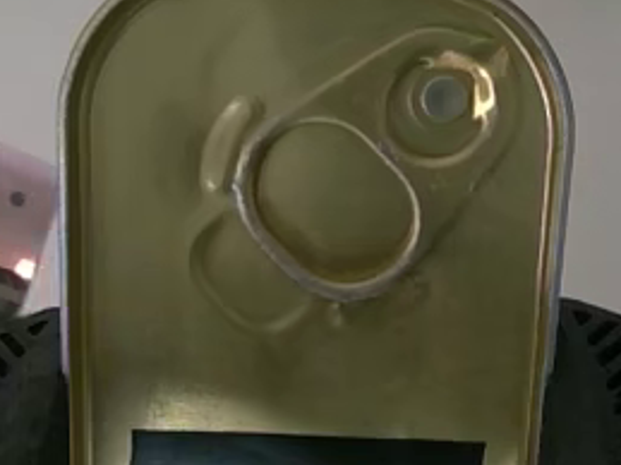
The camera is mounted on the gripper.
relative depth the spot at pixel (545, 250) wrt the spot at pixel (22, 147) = -5.5 inches
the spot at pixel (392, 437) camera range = 4.1 inches
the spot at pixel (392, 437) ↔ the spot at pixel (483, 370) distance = 0.5 inches
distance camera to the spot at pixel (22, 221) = 9.6 inches
